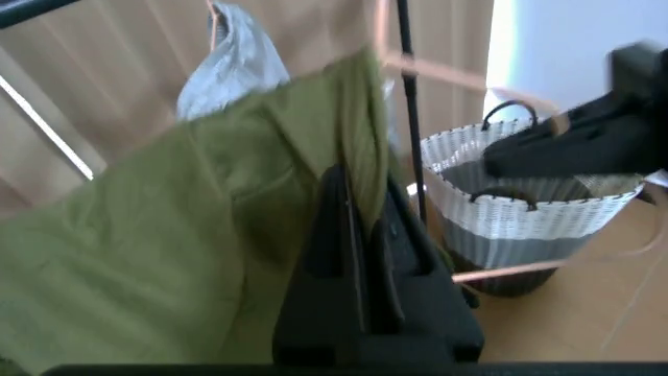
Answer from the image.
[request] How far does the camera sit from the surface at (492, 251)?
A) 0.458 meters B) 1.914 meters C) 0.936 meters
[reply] C)
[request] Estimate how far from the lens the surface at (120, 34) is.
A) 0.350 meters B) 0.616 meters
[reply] B)
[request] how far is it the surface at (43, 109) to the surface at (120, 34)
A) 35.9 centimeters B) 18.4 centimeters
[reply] B)
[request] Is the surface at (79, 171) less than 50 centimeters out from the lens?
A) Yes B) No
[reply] B)
